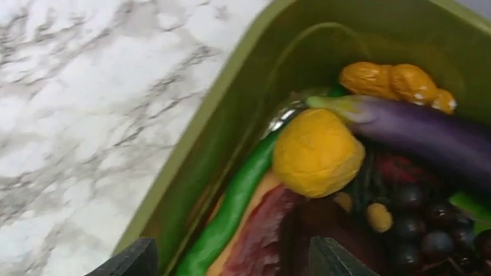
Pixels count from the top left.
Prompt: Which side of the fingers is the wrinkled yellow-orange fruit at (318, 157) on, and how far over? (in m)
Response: Right by 0.050 meters.

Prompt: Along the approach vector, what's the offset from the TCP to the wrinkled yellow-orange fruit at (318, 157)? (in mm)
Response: 118 millimeters.

